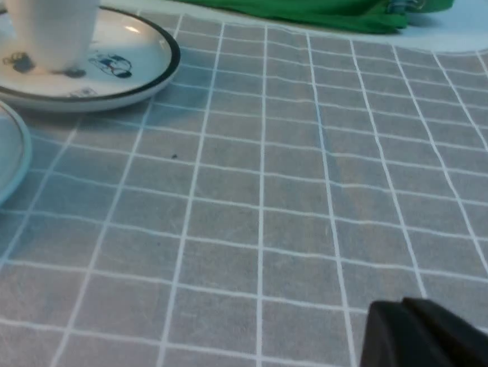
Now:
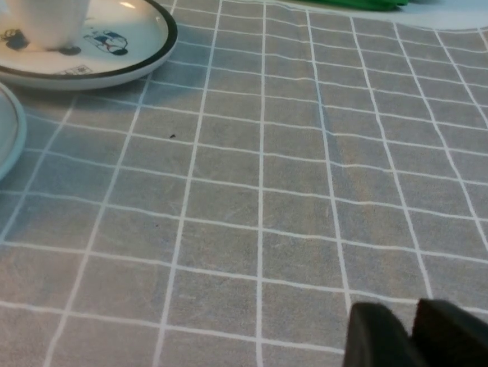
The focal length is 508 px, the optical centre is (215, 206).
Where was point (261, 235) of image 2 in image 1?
[261, 254]
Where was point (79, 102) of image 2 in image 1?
[83, 123]
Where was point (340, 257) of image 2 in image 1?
[340, 276]
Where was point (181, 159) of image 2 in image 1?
[183, 179]
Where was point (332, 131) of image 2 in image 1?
[332, 151]
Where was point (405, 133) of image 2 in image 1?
[404, 153]
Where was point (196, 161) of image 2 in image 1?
[197, 180]
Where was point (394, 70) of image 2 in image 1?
[393, 92]
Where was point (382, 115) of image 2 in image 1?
[381, 136]
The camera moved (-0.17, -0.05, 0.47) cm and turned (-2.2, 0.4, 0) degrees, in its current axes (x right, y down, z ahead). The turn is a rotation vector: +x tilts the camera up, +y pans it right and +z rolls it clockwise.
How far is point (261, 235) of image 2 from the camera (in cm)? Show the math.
In image 1: (261, 254)
Lens distortion: small
With the camera's turn undone = (261, 254) rotated by (2.2, -0.4, 0) degrees = (257, 234)
Disparity in x = 257 - 261 = -4 px, too small to triangulate
Estimated depth: about 30.8 cm
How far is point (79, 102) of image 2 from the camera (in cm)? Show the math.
In image 1: (83, 123)
Lens distortion: small
With the camera's turn undone = (83, 123) rotated by (2.2, -0.4, 0) degrees = (78, 103)
Disparity in x = 78 - 79 = -1 px, too small to triangulate
Estimated depth: about 38.9 cm
